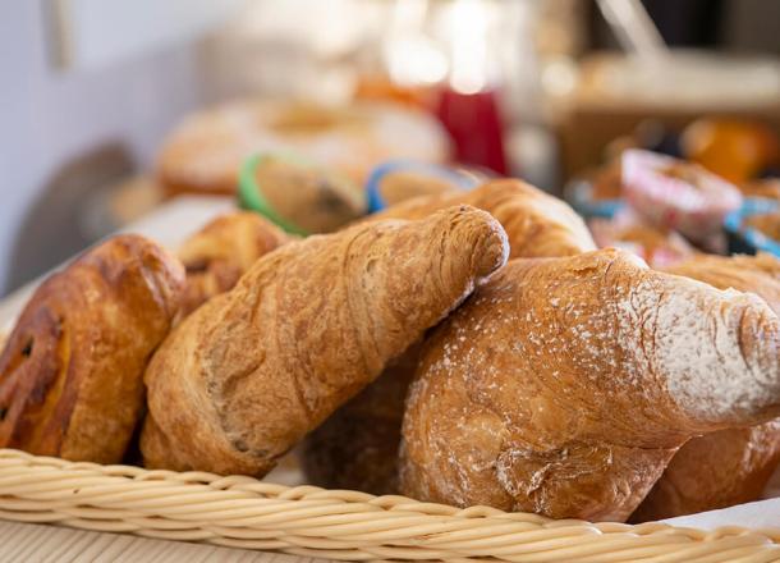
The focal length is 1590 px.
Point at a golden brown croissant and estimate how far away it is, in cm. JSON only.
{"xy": [307, 337], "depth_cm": 47.1}
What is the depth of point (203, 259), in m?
0.548
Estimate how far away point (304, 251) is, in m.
0.487
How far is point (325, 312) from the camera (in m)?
0.471
